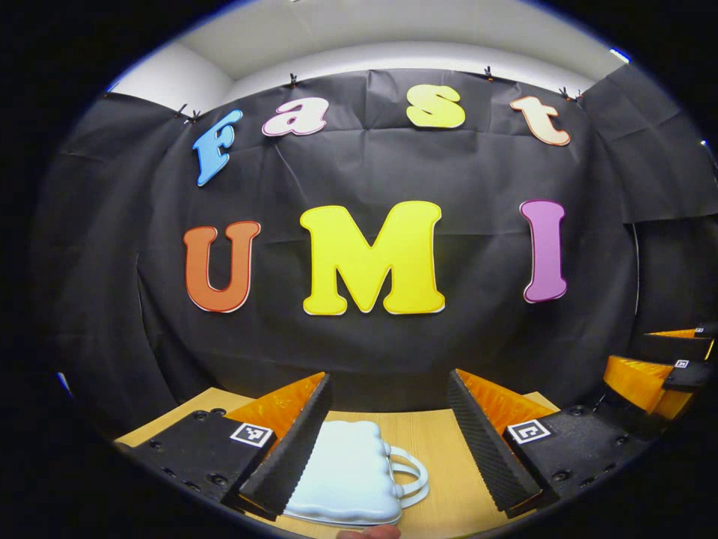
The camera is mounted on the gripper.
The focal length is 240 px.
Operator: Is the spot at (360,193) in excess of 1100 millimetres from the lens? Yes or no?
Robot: no
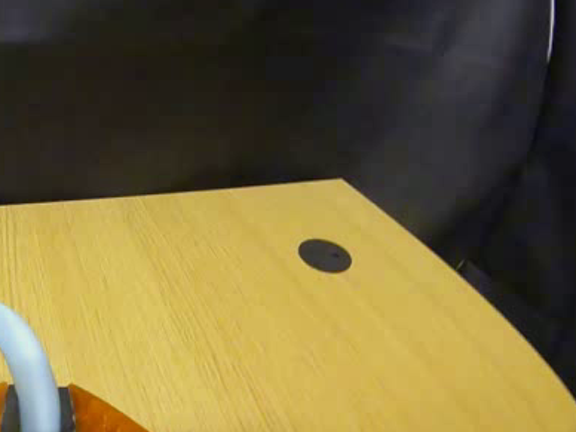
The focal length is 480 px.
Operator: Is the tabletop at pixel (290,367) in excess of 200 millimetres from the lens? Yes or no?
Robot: yes
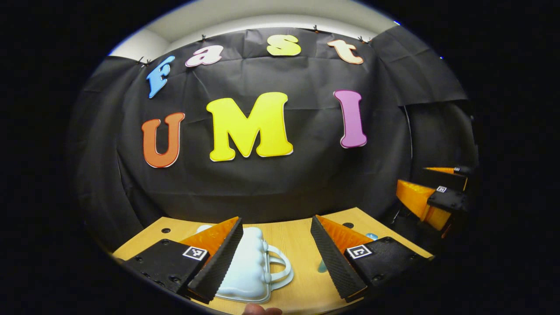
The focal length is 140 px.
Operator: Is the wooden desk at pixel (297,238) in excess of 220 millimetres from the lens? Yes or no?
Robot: yes
